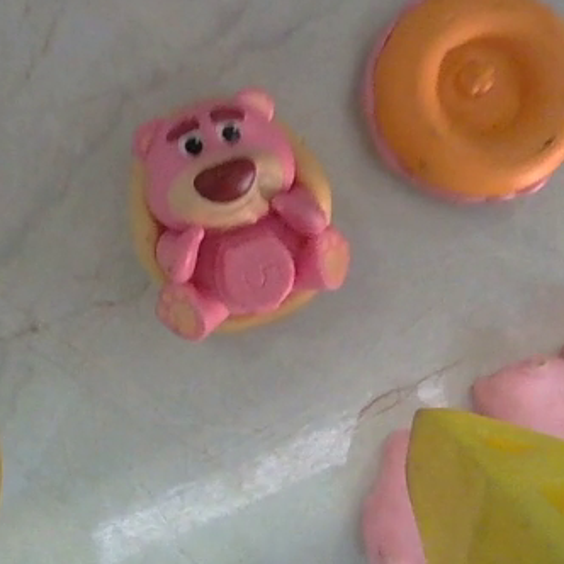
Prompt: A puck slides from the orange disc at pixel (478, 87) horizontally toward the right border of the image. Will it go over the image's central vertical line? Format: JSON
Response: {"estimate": "no"}

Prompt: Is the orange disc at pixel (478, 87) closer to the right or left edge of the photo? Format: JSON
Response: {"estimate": "right"}

